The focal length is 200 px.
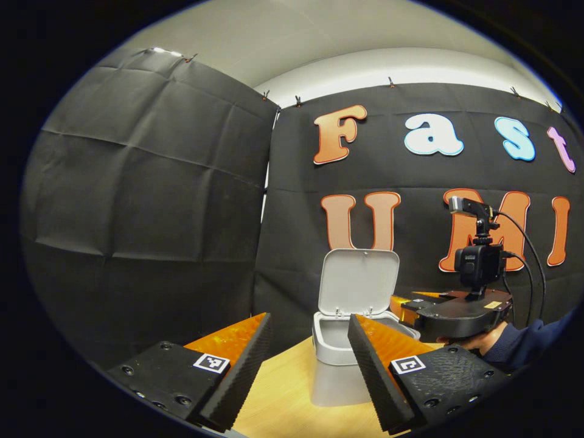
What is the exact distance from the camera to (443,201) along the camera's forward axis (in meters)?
0.537

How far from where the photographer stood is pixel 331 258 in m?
0.470

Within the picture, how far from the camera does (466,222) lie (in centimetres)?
46.8

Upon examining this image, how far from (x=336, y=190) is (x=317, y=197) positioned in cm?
9.9

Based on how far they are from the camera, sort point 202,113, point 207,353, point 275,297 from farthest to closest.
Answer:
point 275,297 > point 202,113 > point 207,353

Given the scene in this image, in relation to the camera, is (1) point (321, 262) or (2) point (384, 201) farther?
(1) point (321, 262)

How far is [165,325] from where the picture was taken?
507mm

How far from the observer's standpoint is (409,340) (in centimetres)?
8.1

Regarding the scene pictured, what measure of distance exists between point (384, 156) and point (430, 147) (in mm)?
211

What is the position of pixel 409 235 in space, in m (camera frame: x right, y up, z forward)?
(0.420, -0.068, 0.605)

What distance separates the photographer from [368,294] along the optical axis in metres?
0.458

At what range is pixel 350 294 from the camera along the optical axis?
0.462 metres

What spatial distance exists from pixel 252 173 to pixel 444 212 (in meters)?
0.887

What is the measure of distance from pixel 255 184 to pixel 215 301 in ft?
2.170

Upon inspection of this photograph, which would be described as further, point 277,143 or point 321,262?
point 277,143

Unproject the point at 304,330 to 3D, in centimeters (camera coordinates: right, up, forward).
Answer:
(4.9, -61.8, 81.1)

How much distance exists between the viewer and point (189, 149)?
2.162 ft
